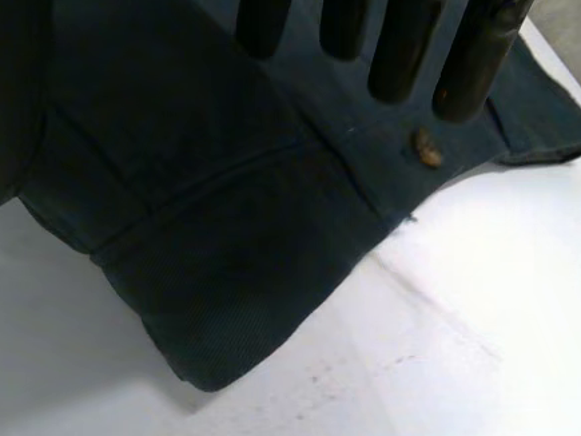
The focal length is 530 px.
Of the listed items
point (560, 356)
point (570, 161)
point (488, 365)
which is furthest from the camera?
point (570, 161)

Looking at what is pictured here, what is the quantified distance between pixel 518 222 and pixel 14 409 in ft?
0.861

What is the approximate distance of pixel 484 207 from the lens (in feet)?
0.909

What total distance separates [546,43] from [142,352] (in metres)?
0.632

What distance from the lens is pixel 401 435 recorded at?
0.165 m

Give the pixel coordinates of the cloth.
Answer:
(205,211)

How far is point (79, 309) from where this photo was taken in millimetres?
122

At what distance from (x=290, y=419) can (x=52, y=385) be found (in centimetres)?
6.2

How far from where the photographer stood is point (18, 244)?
120 mm

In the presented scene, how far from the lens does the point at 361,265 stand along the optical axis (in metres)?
0.193

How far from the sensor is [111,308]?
127mm

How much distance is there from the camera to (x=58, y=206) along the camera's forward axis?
0.125 m

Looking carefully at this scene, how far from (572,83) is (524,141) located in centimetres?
30.5

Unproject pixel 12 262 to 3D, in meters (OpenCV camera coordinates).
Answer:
(-0.063, 0.010, 0.118)

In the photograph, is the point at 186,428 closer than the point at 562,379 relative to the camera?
Yes

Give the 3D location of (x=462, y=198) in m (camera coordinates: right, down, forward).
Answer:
(0.086, -0.010, 0.268)

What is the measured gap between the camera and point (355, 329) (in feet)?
0.577

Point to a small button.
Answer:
[426,145]

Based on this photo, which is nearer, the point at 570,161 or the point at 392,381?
the point at 392,381
